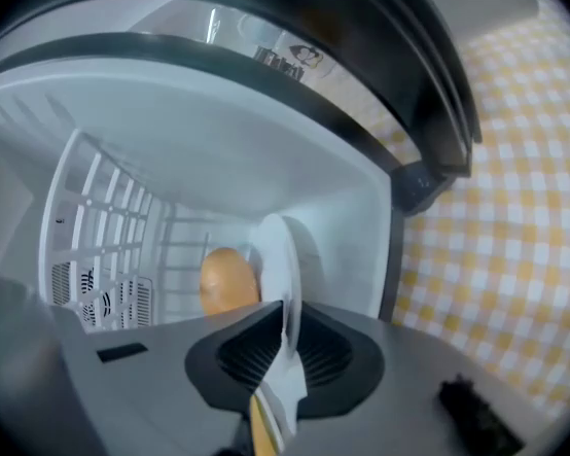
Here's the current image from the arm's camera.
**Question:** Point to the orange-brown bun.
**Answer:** (227, 281)

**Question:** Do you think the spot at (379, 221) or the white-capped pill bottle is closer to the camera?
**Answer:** I don't see any white-capped pill bottle in this image.

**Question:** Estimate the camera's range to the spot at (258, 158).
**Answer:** approximately 87 mm

